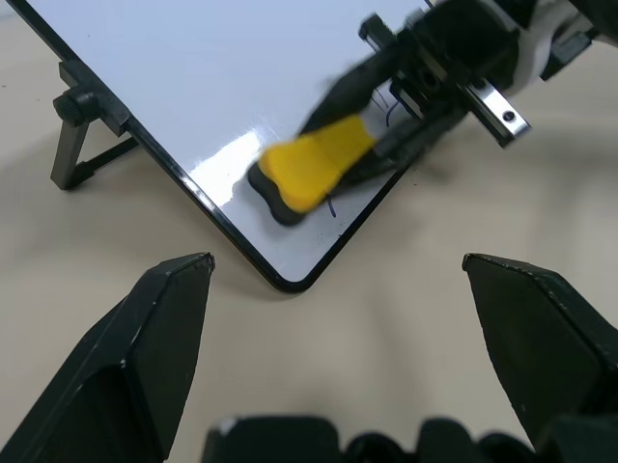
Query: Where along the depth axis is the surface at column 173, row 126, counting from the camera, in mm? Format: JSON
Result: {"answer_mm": 163}
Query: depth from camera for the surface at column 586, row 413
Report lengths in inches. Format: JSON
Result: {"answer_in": 2.4}
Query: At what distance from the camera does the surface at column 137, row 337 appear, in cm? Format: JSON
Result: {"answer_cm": 6.2}
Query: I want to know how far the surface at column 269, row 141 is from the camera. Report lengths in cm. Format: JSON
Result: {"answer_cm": 18.5}
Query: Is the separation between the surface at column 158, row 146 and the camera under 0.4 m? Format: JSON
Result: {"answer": true}
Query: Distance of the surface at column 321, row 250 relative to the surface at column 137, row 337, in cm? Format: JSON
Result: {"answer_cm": 12.4}
